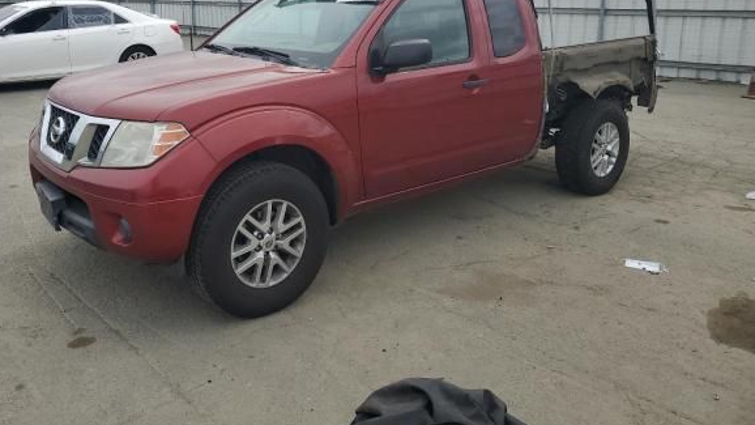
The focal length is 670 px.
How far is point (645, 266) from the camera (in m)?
4.215
